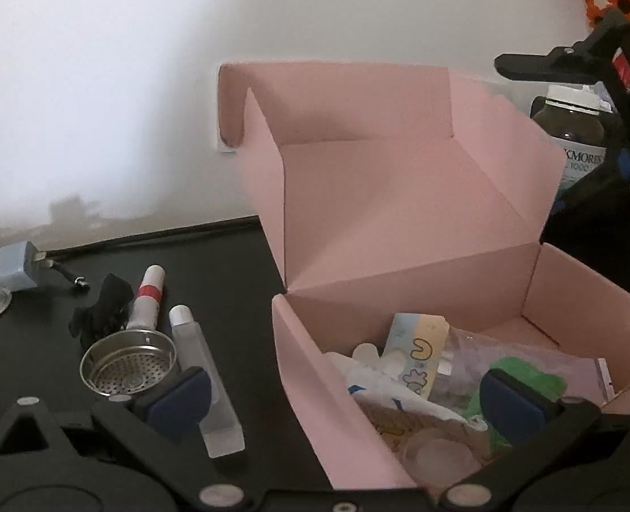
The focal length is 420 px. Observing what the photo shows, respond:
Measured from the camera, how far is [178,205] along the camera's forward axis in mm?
418

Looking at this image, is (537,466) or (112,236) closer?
(537,466)

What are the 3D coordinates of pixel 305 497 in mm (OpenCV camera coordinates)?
(-2, 38, 59)

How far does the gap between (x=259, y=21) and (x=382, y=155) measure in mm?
235

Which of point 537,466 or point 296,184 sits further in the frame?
point 296,184

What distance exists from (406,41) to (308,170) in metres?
0.322

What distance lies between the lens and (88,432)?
0.078 m

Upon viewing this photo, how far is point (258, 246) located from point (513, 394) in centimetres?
28.7

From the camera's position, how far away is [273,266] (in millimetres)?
336

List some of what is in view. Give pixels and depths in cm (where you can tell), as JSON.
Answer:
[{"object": "black desk", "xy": [231, 265], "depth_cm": 33.6}, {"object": "clear tube", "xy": [222, 418]}]

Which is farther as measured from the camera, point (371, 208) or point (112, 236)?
point (112, 236)

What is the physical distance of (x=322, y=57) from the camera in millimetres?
423

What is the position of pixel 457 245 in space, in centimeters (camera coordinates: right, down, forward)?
(7.6, -0.6, 21.7)

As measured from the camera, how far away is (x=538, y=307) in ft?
0.775

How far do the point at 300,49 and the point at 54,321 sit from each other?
346 millimetres

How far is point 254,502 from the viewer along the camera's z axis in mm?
58

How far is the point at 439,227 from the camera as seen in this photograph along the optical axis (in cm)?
22.3

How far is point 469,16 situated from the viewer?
0.476 metres
